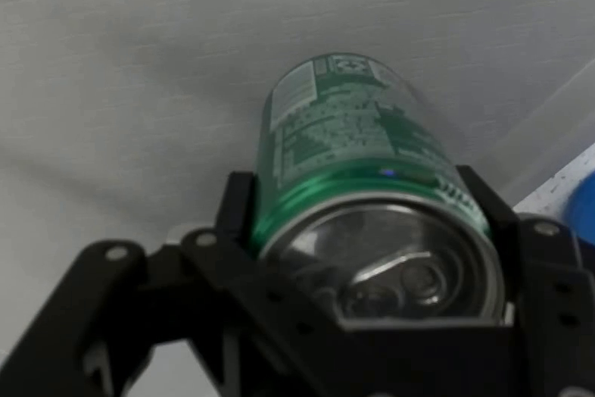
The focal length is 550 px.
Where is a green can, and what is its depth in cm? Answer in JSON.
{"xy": [374, 232], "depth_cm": 12.7}
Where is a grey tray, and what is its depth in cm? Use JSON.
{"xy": [34, 42], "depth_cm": 22.3}
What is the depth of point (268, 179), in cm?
14.8
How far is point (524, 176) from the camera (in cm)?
24.0
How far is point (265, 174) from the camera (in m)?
0.154
